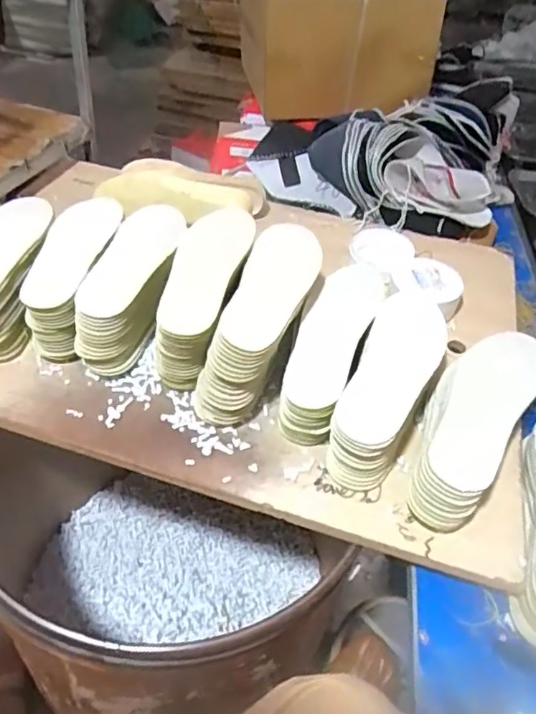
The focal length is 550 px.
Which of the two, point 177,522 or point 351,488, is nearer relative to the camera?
point 351,488

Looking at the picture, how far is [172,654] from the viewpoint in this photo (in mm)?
523

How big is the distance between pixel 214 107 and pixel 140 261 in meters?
2.085

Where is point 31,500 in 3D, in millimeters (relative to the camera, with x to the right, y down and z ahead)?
(-445, 270, 1046)

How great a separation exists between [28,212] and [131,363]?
300mm

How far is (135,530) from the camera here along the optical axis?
3.570 feet

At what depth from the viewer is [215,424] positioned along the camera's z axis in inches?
26.57

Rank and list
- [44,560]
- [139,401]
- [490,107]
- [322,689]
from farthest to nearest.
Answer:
[490,107]
[44,560]
[139,401]
[322,689]

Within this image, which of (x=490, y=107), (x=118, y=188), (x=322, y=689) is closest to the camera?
(x=322, y=689)

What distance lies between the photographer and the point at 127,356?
2.318ft

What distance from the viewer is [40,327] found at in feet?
2.237

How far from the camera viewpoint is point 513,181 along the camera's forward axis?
4.087ft

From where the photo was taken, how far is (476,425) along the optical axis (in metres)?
0.634

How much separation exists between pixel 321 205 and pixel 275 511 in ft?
2.008

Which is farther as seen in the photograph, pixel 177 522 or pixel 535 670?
pixel 177 522

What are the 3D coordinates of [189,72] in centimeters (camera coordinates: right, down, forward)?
(-35.6, -129.5, 242.7)

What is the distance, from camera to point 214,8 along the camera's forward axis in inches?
77.86

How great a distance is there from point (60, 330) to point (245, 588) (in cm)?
60.4

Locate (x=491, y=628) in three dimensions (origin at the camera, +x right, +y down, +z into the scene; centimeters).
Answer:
(22.9, 27.8, 59.1)

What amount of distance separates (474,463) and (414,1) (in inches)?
48.37

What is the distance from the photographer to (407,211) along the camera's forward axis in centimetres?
96.3

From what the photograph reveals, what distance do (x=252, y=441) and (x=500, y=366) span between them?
31.0 cm

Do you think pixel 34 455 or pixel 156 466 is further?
pixel 34 455
